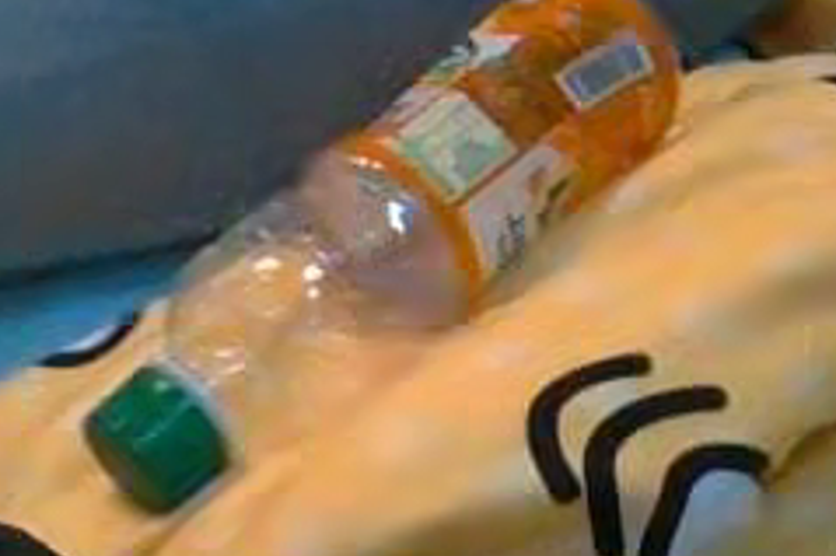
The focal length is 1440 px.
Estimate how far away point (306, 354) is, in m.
0.360
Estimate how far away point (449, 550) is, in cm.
29.1
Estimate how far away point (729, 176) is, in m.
0.369
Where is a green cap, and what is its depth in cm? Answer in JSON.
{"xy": [162, 442], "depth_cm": 32.7}
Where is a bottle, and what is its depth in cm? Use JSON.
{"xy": [379, 250], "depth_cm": 36.0}
